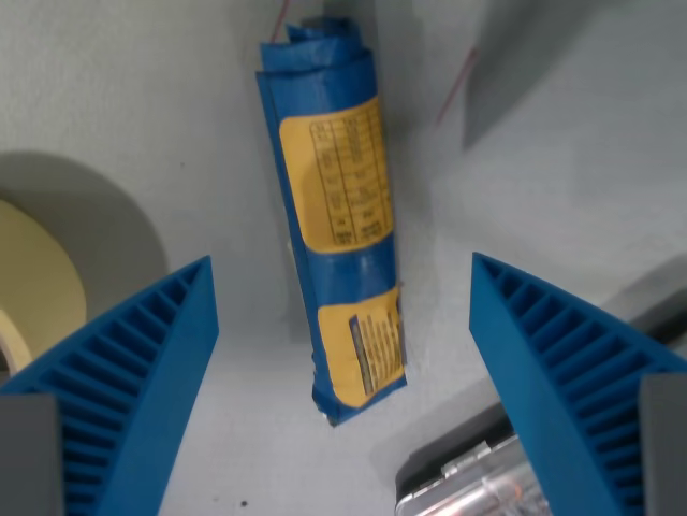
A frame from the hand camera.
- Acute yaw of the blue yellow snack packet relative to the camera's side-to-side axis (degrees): 83 deg
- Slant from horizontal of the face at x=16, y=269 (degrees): 89 deg
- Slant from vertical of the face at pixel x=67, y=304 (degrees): 1 deg
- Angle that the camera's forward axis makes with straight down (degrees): 26 deg
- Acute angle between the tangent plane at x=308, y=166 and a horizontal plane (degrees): 18 deg
